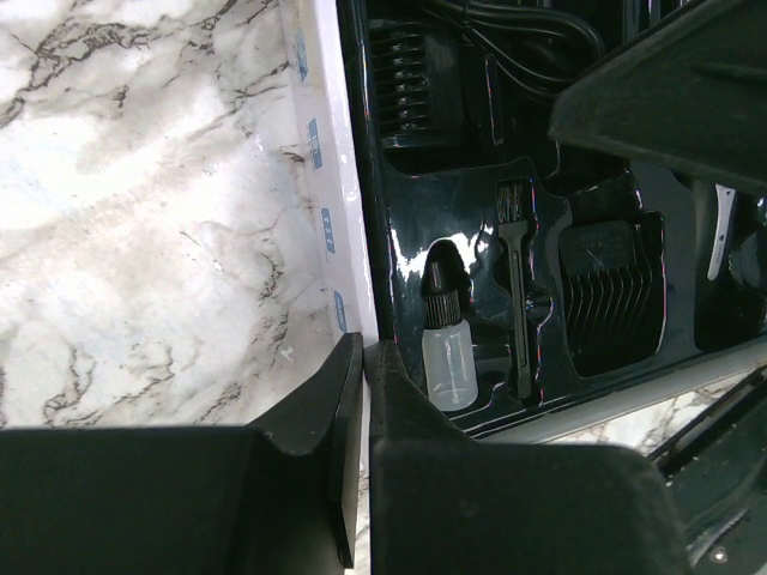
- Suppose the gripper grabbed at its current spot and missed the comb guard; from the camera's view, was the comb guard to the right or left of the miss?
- right
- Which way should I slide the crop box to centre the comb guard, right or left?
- right
